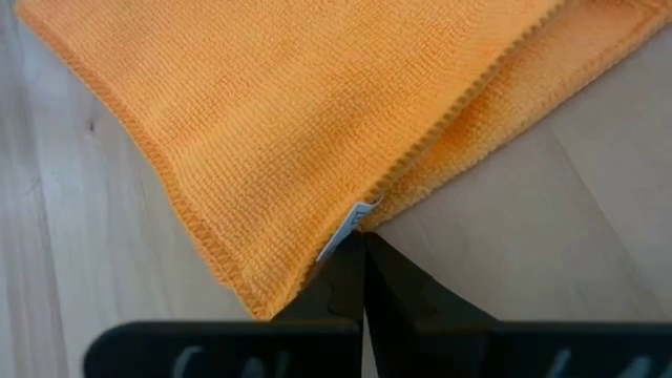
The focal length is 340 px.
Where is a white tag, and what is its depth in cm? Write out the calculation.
Position in the image: (362, 208)
Edge pixels: (319, 254), (366, 204)
Apparent span = sqrt((366 - 319)^2 + (254 - 204)^2) = 69 px
True span: about 2.0 cm
Distance from the camera = focal length * true span / apparent span = 340 * 2.0 / 69 = 9.9 cm
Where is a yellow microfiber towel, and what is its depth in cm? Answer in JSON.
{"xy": [301, 108], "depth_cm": 11.0}
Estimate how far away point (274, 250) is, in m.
0.10
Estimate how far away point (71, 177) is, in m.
0.14
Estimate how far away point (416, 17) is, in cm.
11.3
